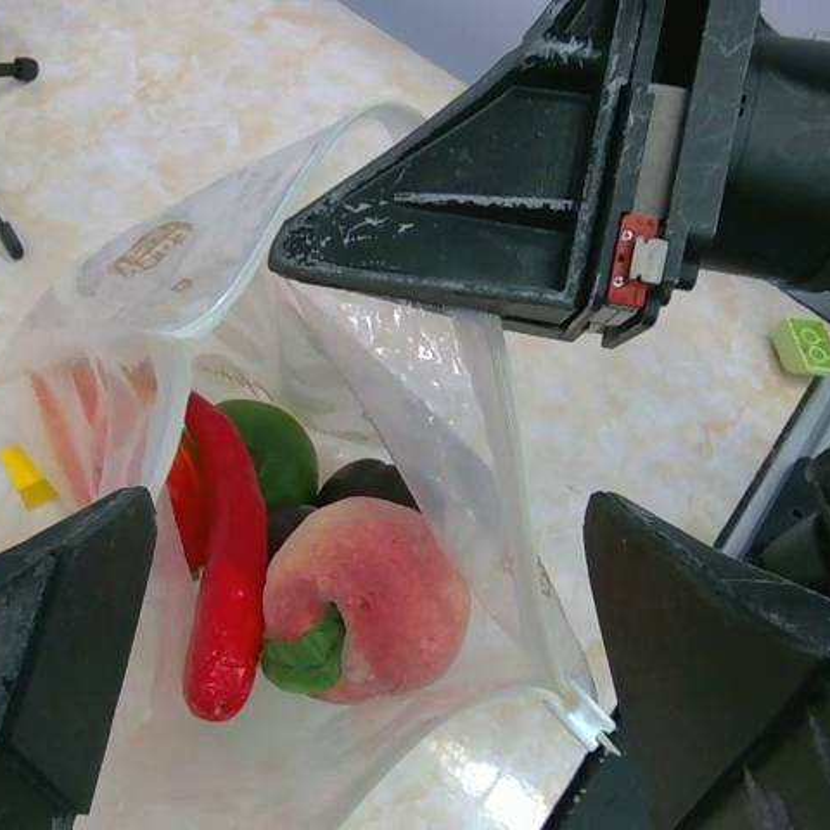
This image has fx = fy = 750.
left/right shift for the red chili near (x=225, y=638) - Left by 5 cm.
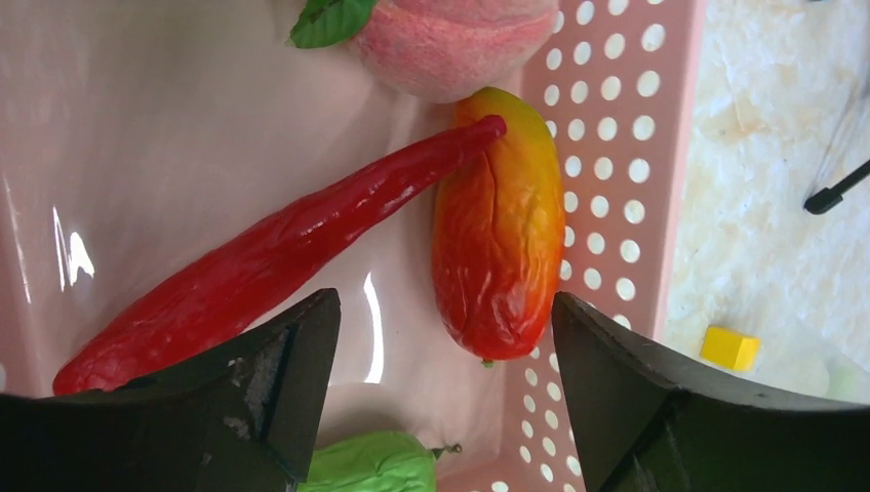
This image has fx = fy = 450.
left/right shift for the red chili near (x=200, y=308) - Left by 8 cm.
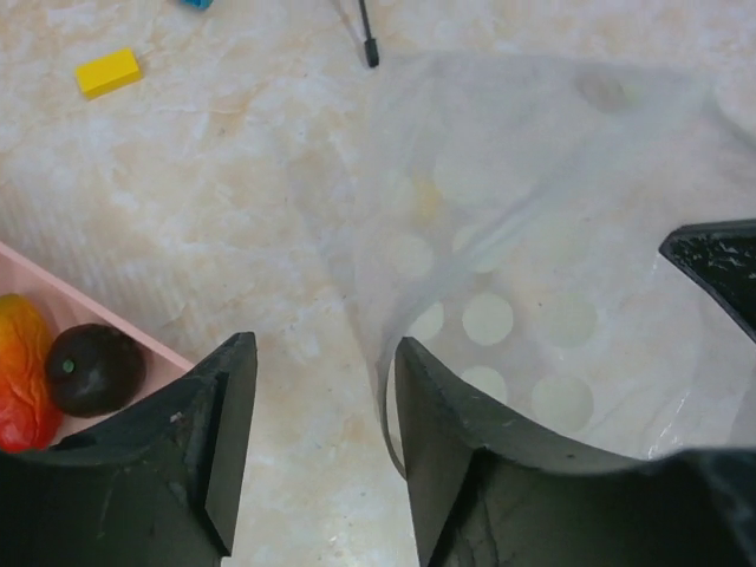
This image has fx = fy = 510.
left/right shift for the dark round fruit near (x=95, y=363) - Left by 14 cm.
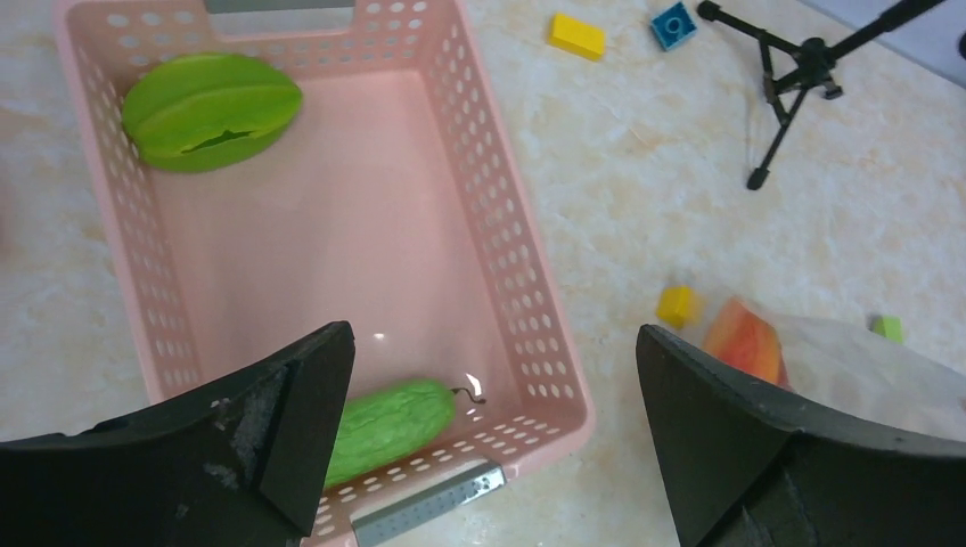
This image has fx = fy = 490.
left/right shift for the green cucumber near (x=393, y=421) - Left by 6 cm.
